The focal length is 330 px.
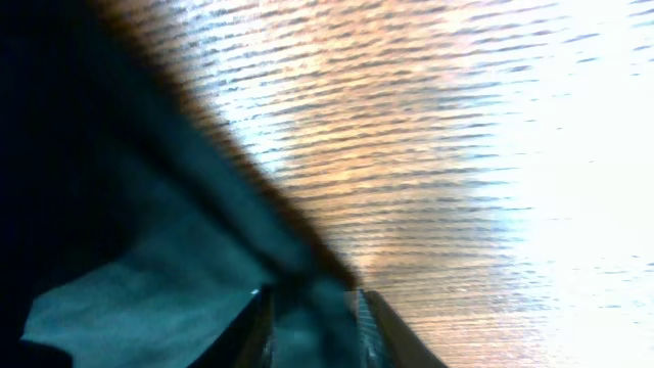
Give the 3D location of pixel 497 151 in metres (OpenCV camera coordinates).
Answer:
(0.036, -0.007, 0.069)

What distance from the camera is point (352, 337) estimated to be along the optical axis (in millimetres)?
108

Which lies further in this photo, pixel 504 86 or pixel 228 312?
pixel 228 312

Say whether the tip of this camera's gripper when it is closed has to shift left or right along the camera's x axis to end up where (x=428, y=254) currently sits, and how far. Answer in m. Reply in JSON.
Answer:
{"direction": "right", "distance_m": 0.028}

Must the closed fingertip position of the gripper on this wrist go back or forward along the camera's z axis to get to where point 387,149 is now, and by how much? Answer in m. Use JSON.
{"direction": "back", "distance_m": 0.024}

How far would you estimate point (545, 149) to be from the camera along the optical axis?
2.68 inches

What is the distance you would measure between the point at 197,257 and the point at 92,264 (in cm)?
3.2

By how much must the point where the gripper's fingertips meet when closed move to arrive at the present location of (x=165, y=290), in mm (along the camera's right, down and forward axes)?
(-47, -2, 4)

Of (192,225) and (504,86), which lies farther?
(192,225)

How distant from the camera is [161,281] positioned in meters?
0.096

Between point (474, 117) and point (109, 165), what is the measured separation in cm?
7.9

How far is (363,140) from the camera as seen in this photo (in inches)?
2.75

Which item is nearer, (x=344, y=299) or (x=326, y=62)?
(x=326, y=62)

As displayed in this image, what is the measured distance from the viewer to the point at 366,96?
0.064 meters

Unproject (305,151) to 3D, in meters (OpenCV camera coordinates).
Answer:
(-0.004, -0.007, 0.072)

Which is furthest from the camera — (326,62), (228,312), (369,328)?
(228,312)

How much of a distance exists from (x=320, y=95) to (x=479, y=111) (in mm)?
31

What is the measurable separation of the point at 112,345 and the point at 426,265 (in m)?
0.113

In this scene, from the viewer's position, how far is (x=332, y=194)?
79 millimetres

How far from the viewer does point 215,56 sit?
6.2cm

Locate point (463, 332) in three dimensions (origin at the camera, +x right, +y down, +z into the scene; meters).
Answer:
(0.046, 0.050, 0.110)

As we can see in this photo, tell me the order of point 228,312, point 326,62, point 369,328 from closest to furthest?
point 326,62, point 369,328, point 228,312

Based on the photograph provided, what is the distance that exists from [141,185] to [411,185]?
6.3 cm

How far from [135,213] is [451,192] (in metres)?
0.077

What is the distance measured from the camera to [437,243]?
0.283ft

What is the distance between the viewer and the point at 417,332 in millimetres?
111

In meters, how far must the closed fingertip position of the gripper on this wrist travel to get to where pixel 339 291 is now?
0.006
